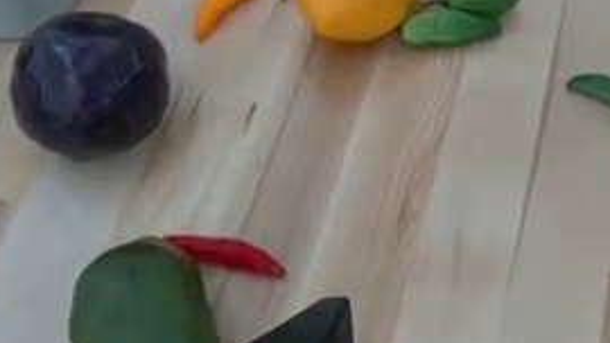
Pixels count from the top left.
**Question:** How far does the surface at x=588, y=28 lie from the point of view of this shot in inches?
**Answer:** Approximately 14.8 inches.

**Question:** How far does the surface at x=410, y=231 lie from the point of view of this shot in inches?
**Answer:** Approximately 12.9 inches.

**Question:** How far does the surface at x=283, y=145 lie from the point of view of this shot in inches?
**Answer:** Approximately 14.1 inches.

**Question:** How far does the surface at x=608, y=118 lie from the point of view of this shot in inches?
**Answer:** Approximately 13.7 inches.

